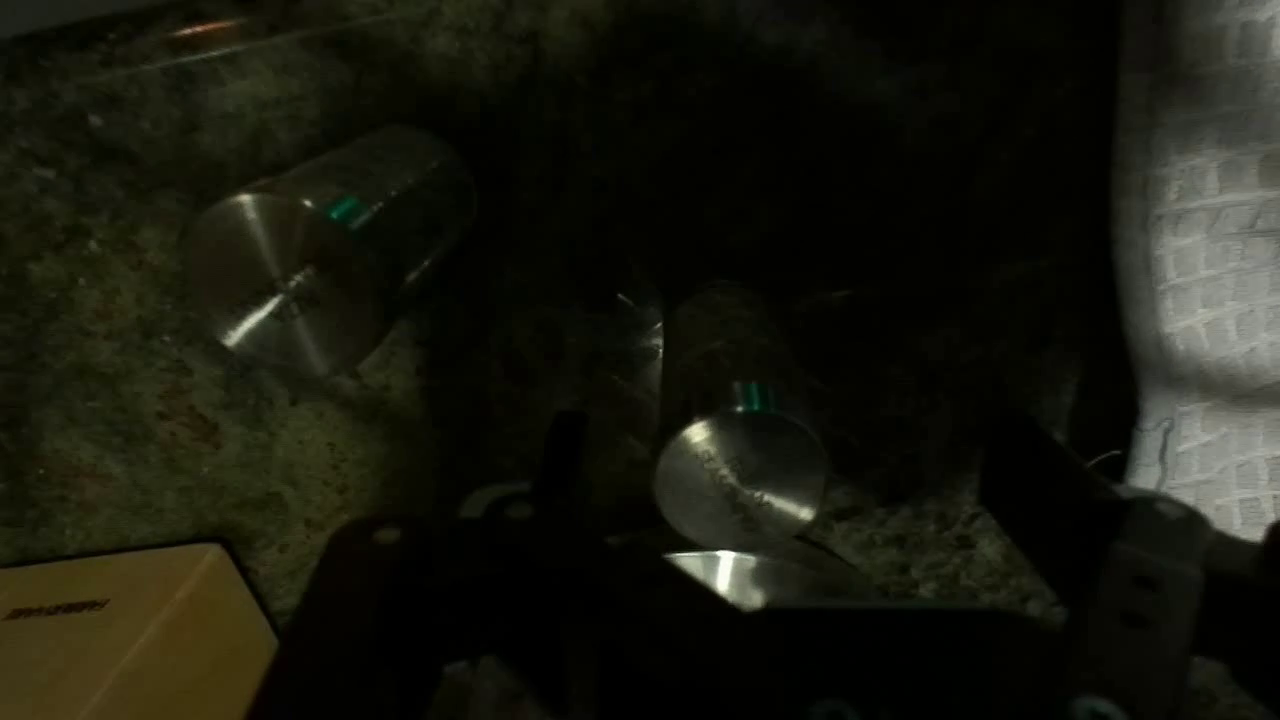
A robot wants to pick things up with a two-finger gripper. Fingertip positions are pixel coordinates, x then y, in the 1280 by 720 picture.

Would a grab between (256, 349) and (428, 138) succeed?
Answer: Yes

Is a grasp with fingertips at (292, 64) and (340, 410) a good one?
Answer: Yes

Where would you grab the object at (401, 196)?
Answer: [[240, 133], [427, 357]]

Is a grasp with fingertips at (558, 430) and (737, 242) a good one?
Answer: No

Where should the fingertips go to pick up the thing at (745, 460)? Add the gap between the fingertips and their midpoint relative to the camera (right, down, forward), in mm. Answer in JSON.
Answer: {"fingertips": [[616, 432], [851, 408]], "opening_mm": 63, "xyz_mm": [23, 16, 198]}

